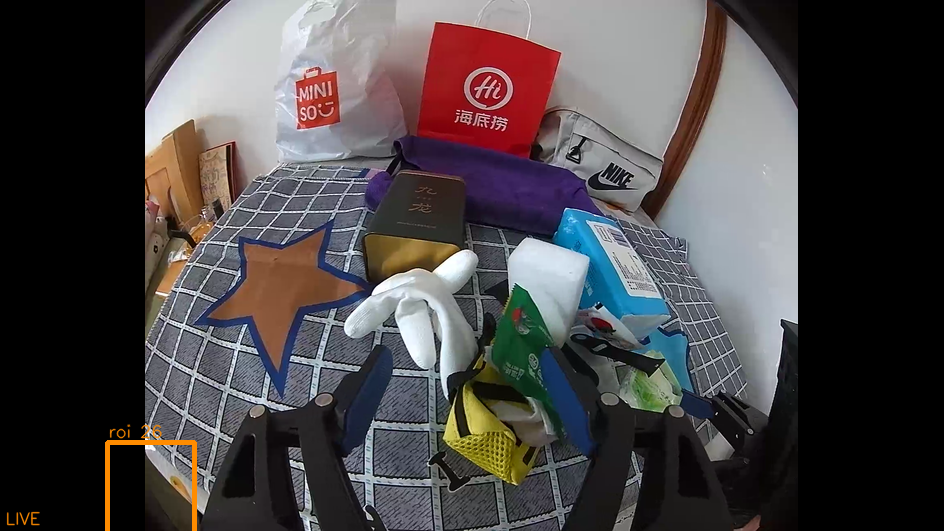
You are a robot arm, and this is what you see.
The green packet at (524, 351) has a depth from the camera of 133 millimetres.
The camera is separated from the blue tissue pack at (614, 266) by 222 millimetres.
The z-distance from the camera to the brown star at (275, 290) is 183 millimetres.
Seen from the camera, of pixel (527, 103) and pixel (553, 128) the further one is pixel (553, 128).
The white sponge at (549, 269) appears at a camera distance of 151 millimetres.
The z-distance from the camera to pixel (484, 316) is 219 millimetres.
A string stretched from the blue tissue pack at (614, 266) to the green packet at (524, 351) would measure 156 millimetres.
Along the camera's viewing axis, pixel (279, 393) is 131 millimetres out.
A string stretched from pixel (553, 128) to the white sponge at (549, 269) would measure 440 millimetres.
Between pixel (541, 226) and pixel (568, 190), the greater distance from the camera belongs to pixel (568, 190).
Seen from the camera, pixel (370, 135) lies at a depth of 342 millimetres.
